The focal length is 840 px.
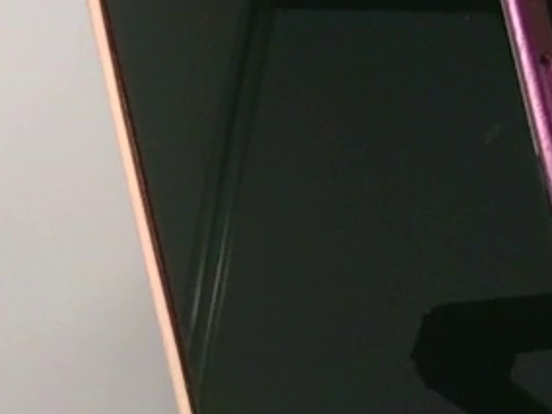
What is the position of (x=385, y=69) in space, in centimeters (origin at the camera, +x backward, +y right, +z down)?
(-10.3, 1.3, -1.7)

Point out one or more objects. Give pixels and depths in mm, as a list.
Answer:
- phone (391, 249): 106 mm

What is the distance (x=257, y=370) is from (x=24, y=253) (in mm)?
308

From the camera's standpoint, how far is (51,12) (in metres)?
0.39

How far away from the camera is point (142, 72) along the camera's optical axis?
0.13 metres

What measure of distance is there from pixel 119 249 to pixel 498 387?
1.102ft

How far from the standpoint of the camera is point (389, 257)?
0.11 m

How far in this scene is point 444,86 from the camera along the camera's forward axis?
0.10 metres

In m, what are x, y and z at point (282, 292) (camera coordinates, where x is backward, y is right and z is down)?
(-0.117, 0.001, 0.012)

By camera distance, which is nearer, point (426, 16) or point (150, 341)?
point (426, 16)

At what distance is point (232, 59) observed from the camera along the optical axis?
11.7 cm

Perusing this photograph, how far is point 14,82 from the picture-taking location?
39.2 cm

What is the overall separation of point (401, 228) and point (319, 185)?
1.3 cm

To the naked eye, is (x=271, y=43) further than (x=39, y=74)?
No

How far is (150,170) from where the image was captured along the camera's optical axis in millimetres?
128

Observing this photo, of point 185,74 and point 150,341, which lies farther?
point 150,341

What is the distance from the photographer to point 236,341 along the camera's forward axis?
0.12 meters
